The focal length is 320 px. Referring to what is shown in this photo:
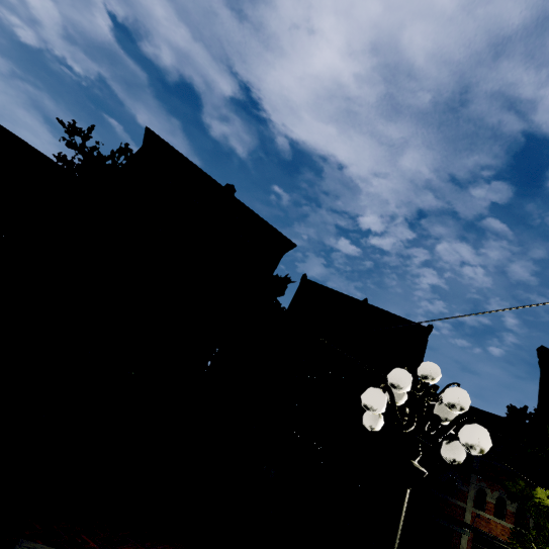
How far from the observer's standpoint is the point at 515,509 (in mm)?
16110

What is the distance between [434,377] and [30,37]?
106636mm

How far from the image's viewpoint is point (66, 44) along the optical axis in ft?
266

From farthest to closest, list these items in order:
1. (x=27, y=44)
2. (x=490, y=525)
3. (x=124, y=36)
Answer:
(x=124, y=36) > (x=27, y=44) > (x=490, y=525)

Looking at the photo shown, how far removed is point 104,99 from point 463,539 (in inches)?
4060

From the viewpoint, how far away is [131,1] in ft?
274

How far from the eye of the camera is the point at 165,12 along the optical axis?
85781 mm

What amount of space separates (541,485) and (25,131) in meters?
104

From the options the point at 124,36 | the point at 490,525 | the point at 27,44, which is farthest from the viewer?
the point at 124,36

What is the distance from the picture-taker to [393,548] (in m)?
2.62

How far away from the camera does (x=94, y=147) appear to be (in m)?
13.3

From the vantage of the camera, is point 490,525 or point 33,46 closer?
point 490,525

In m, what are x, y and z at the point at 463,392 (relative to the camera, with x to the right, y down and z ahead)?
(1.83, 1.15, 2.93)

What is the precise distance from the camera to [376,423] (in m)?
3.59

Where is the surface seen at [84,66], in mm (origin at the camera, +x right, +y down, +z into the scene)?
(-44275, -48601, 82969)

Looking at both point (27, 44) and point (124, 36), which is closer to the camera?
point (27, 44)

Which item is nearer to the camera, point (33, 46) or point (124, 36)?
point (33, 46)

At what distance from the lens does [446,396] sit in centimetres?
298

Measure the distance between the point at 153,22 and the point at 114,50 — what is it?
11.7 meters

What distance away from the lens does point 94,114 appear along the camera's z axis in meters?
84.8

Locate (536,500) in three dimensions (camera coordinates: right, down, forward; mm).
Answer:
(11514, 9963, 12823)

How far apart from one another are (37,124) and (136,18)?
34.9 m

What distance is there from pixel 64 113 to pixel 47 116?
3641 millimetres
